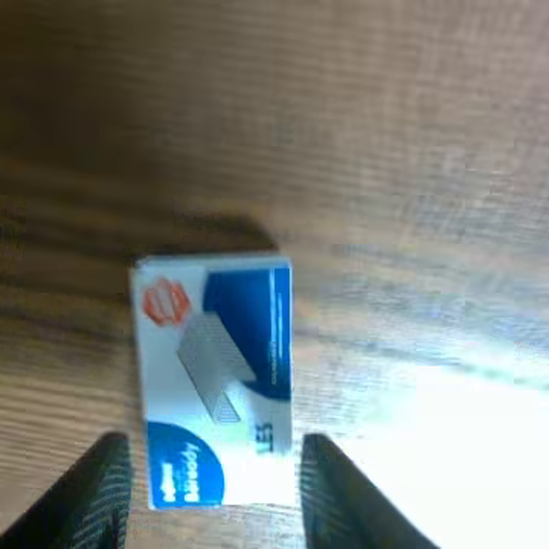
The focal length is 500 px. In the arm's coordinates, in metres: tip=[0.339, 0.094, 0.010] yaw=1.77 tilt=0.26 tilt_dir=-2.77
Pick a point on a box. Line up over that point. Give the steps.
Box: pixel (212, 299)
Going straight down, the gripper lands at: (216, 442)
Offset right in the picture ~ -0.001 m
Offset up in the picture ~ 0.029 m
Picture right, in the arm's axes = (cos(yaw), sin(yaw)) = (cos(1.77), sin(1.77)) = (-0.198, 0.980)
Picture up, in the arm's axes = (-sin(yaw), cos(yaw)) = (-0.980, -0.198)
Move = offset right * picture right + offset up * picture up = -0.001 * (-0.198, 0.980) + 0.029 * (-0.980, -0.198) = (-0.028, -0.007) m
Target = tip + move = (0.339, 0.094) + (-0.028, -0.007) = (0.311, 0.087) m
Distance to move = sqrt((-0.028)**2 + (-0.007)**2) = 0.029 m
Lined up before moving (within 0.02 m)? 0.029 >= 0.02, so no
